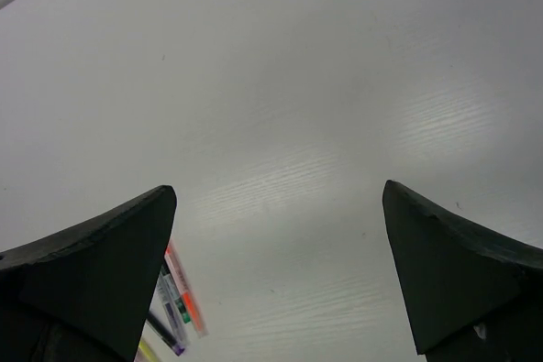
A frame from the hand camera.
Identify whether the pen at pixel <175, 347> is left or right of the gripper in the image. left
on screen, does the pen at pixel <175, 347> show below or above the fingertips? below
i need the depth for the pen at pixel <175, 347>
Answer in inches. 15.9
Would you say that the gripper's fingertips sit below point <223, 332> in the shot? no
